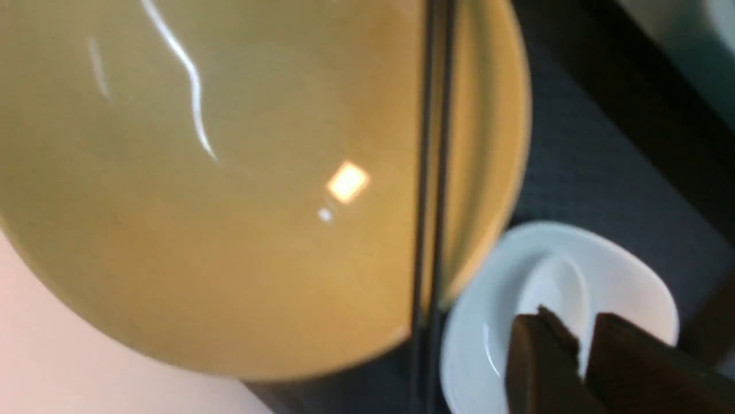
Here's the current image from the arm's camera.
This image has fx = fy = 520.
Query: Between the spoon at [560, 287] and the spot at pixel [447, 177], which is nearer the lens?
Result: the spot at pixel [447, 177]
Query: Between the spot at pixel [4, 158] and the spot at pixel [229, 389], which is nearer the lens?
Result: the spot at pixel [4, 158]
Query: Need depth of the spot at pixel [71, 168] from the camera.
Result: roughly 9.7 inches
Query: What's the distance to the spot at pixel [432, 248] from the camera position?
Result: roughly 9.7 inches
Query: Range to the spot at pixel [140, 121]?
Result: roughly 10.7 inches
Query: what is distance of the spot at pixel [136, 280] to the camera
Result: roughly 9.5 inches
Query: Compute the norm of the vector from the spot at pixel [432, 248] to the spoon at [560, 287].
Result: roughly 4.0 inches
